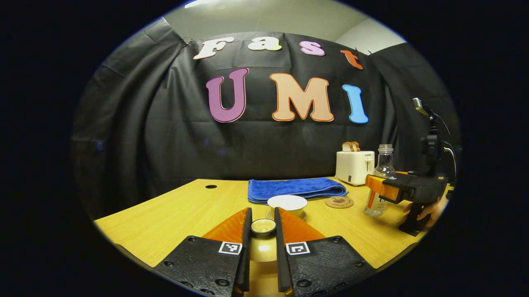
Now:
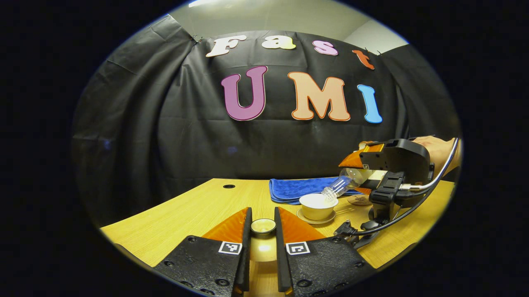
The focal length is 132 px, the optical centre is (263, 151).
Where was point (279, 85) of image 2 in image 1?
[261, 86]
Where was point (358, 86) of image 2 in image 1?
[343, 86]
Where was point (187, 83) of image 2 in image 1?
[174, 86]
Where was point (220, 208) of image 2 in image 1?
[198, 207]
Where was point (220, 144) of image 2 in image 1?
[204, 145]
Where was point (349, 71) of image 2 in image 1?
[334, 71]
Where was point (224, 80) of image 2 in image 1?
[209, 82]
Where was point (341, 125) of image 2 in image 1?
[324, 125]
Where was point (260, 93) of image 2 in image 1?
[242, 95]
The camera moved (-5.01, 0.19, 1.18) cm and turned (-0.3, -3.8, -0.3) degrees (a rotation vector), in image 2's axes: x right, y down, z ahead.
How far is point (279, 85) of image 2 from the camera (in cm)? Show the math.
Match in image 1: (261, 86)
Lens distortion: too large to triangulate
Depth: about 60.9 cm
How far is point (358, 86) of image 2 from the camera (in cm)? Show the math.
Match in image 1: (343, 86)
Lens distortion: too large to triangulate
Depth: about 57.1 cm
